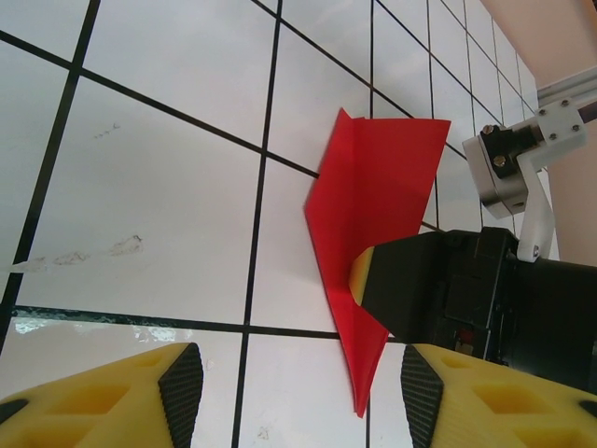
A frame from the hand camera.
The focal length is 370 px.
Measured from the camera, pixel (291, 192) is 22.6 cm away.
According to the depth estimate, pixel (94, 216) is 15.0 cm from the camera.
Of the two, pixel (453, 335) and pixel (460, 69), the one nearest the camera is pixel (453, 335).
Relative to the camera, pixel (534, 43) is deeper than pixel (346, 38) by 33.7 cm.
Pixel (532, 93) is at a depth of 66.4 cm.
